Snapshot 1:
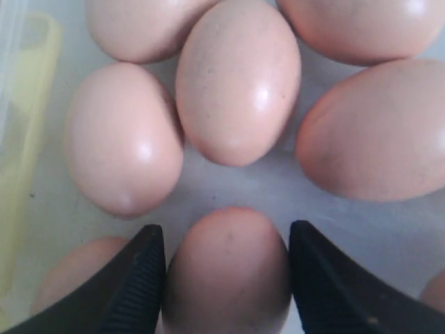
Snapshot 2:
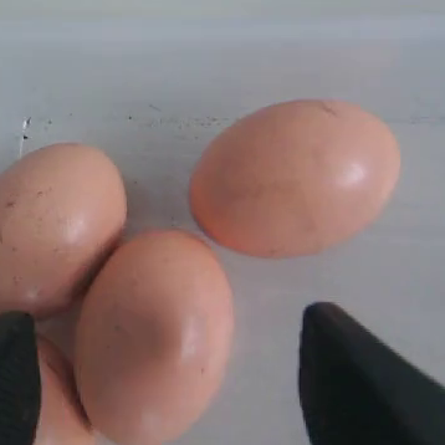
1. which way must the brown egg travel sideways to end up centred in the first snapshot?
right
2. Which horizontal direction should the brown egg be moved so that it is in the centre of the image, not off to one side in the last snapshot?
left
